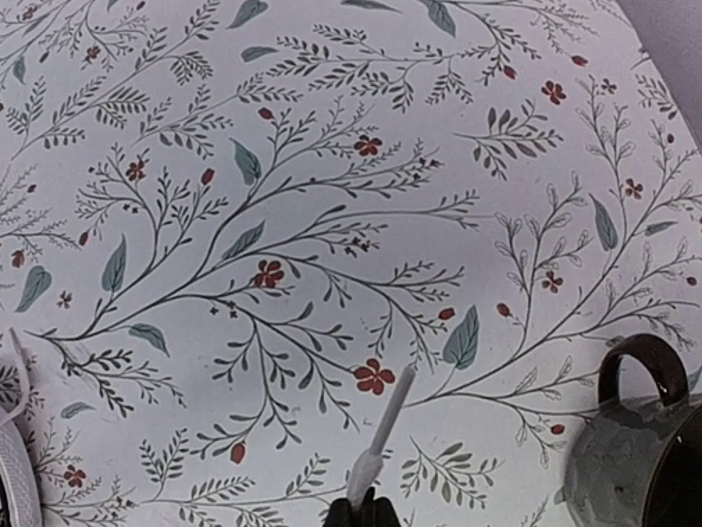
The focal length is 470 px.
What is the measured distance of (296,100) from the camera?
0.882 ft

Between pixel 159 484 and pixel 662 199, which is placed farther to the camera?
pixel 662 199

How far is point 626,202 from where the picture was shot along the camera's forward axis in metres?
0.25

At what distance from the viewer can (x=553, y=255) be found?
0.805ft

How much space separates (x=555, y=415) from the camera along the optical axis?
22.5cm

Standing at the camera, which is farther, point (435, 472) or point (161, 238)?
point (161, 238)

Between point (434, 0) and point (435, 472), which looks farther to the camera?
point (434, 0)

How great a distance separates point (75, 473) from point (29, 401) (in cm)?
5.1

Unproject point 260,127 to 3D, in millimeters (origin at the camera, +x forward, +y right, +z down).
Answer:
(265, -53, -79)

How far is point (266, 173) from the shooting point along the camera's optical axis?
0.846 feet

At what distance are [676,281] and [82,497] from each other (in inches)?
14.58

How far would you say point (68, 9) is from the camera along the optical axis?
296 mm

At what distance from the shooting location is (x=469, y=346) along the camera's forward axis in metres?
0.23

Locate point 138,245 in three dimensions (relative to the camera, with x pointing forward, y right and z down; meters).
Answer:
(0.249, -0.120, -0.011)

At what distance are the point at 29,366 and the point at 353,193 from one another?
217 mm

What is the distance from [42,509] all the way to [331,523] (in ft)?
0.80

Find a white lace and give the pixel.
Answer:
[380, 430]

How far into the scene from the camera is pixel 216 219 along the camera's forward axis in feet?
0.83
